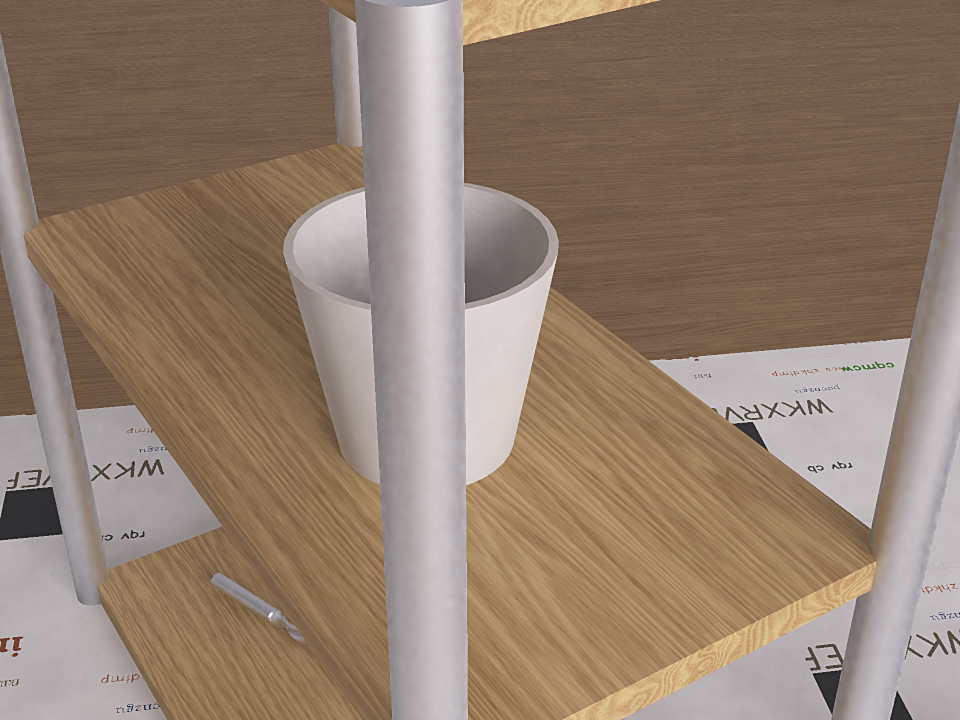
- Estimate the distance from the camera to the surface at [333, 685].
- 65.4 cm
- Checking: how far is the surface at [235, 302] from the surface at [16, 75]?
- 303.2 cm
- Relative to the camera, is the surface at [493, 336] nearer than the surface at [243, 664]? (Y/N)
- Y
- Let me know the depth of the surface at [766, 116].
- 311.9 cm
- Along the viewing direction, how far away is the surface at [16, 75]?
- 332.1 cm
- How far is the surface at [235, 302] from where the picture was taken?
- 54.7 cm
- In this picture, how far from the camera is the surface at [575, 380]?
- 50.2 cm
